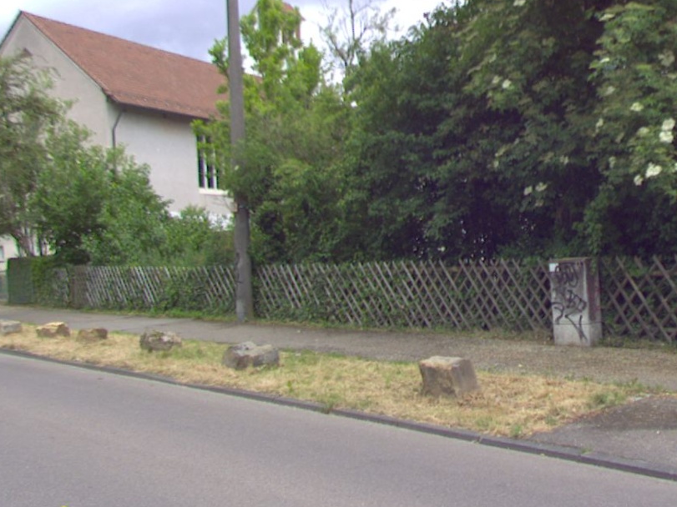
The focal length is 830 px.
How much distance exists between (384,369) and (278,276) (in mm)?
7312

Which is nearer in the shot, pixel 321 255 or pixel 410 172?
pixel 410 172

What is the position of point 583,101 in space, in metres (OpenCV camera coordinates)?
(3.33, -2.02, 11.00)

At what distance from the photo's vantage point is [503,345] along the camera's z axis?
1169cm

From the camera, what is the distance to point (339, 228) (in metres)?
15.9

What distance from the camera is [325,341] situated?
547 inches

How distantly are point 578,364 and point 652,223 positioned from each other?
257 cm

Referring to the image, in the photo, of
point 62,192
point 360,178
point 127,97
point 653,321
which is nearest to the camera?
point 653,321

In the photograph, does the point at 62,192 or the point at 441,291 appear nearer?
the point at 441,291

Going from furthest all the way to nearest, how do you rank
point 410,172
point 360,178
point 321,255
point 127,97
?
point 127,97
point 321,255
point 360,178
point 410,172

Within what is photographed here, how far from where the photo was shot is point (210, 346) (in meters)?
14.0

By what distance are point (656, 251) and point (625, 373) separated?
8.76ft

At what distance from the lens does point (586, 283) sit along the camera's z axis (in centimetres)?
1059

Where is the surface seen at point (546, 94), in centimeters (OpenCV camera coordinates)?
(308, -231, 1207)

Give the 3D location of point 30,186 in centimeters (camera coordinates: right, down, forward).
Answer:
(-949, -205, 2812)

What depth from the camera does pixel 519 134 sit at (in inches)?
469

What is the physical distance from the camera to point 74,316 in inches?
930

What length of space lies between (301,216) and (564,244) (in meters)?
6.28

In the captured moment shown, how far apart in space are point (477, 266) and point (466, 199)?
232cm

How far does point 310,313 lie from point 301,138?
11.0 feet

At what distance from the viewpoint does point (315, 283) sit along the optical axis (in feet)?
52.5

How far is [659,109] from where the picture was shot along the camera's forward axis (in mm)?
8951

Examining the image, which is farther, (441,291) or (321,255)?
(321,255)
